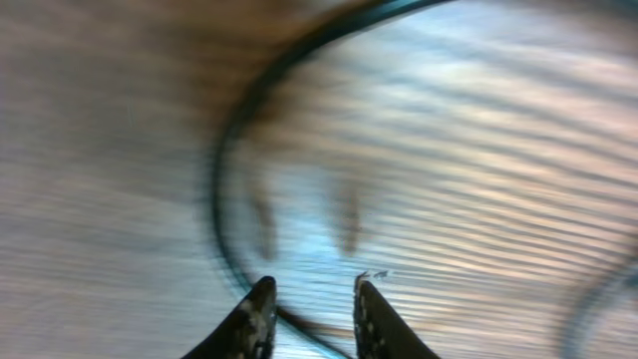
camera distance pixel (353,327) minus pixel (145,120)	4.4 cm
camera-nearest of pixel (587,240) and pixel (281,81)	Pixel (281,81)
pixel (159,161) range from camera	8.6 cm
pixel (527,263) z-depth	11.4 cm
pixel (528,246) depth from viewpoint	11.1 cm
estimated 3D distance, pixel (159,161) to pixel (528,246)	12.1 cm
